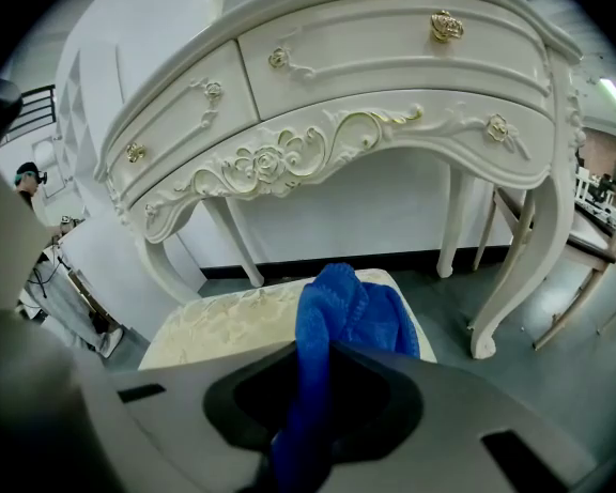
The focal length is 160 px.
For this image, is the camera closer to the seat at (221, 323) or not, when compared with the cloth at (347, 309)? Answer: no
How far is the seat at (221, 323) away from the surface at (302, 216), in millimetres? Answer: 573 millimetres
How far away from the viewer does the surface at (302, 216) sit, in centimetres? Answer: 68.3 centimetres
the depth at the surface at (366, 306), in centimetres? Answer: 11.2 centimetres
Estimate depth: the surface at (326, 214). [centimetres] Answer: 65.6 centimetres
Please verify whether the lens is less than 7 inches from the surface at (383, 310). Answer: yes
